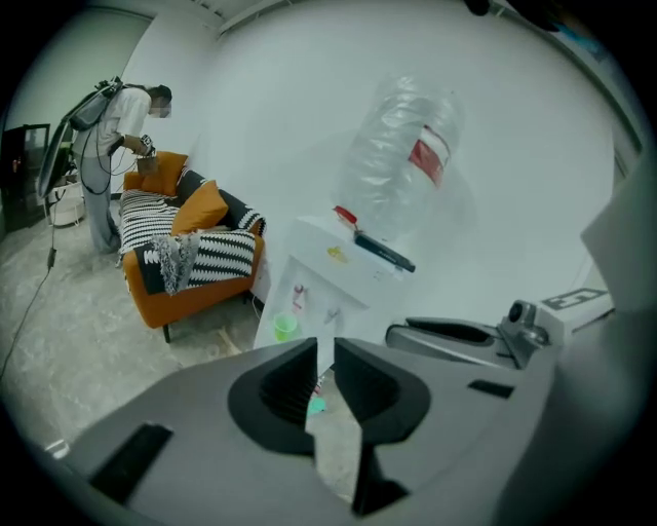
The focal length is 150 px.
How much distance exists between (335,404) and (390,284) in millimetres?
826

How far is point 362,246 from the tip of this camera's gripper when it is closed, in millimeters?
250

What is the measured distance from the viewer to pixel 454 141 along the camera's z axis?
0.267 metres

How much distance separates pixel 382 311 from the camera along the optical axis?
338 mm

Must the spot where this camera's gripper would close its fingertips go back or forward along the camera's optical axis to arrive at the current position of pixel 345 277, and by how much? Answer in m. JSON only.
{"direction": "forward", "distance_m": 0.240}

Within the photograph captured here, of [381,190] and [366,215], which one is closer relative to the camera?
[381,190]

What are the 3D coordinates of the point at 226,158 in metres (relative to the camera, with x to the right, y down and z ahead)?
(-0.752, -0.768, 0.898)

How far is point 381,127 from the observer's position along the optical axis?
275 mm

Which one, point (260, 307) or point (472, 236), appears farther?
point (260, 307)

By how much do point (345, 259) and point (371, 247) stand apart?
0.207 feet

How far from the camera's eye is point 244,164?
83.1 centimetres

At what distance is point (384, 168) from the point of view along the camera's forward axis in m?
0.295

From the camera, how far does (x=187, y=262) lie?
0.466 metres

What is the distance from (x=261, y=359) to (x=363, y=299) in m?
0.299

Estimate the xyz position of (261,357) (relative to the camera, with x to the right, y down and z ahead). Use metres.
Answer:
(-0.037, 0.052, 0.074)

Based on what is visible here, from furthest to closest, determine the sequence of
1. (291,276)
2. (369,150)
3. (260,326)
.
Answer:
(260,326) → (291,276) → (369,150)

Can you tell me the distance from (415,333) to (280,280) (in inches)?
15.53

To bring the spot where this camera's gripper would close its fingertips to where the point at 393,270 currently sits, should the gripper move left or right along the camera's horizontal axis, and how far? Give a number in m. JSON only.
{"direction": "right", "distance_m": 0.132}

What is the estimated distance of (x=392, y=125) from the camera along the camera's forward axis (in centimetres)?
26.1

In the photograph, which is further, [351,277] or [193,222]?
[193,222]

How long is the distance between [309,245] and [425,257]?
0.456 metres

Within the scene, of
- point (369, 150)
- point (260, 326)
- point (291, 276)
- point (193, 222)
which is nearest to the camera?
point (369, 150)

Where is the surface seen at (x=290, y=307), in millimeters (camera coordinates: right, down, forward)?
(-126, 147, 490)

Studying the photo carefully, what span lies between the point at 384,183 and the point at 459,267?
0.467m

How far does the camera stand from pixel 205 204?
2.123 feet

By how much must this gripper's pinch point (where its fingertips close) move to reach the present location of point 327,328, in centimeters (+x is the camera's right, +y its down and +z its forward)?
(-0.9, 14.1, 33.1)

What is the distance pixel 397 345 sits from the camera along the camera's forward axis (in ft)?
0.367
